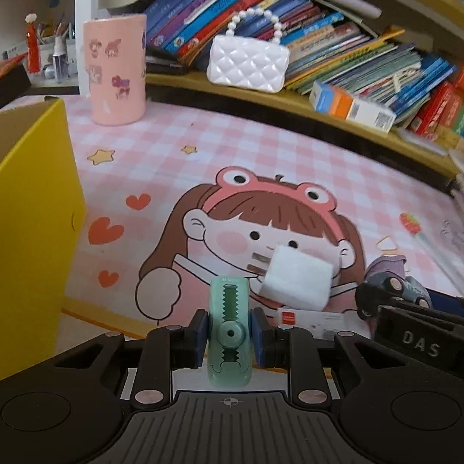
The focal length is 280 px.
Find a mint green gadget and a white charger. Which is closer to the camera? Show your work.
Mint green gadget: pixel (230, 346), depth ≈ 13.4 cm
White charger: pixel (298, 280), depth ≈ 20.5 cm
Comparison: 13.4 < 20.5
Closer: mint green gadget
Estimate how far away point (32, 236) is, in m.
0.140
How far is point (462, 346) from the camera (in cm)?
7.9
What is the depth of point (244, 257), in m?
0.245
